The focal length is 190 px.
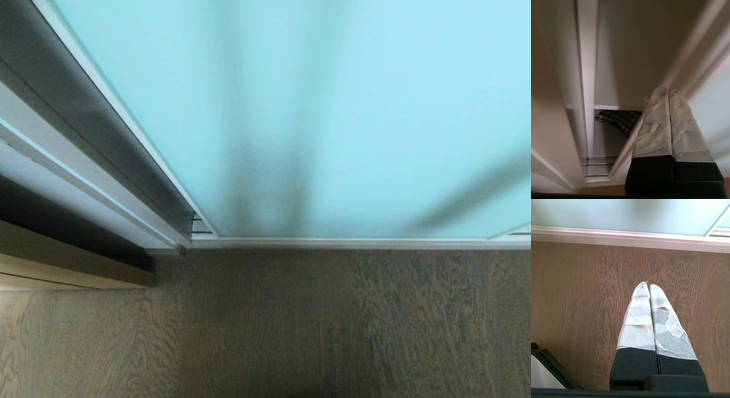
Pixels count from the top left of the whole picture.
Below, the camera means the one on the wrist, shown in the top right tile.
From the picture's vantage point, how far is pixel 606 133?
0.872 m

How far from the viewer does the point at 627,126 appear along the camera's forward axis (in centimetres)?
85.3

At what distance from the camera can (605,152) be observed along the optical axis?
0.830 m

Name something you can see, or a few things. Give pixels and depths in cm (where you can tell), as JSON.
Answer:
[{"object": "cushion", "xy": [620, 120], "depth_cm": 85.7}, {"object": "white shelf", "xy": [618, 107]}]

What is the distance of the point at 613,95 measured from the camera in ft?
1.322

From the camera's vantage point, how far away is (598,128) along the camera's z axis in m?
0.858

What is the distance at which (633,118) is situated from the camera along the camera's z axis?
2.721 feet
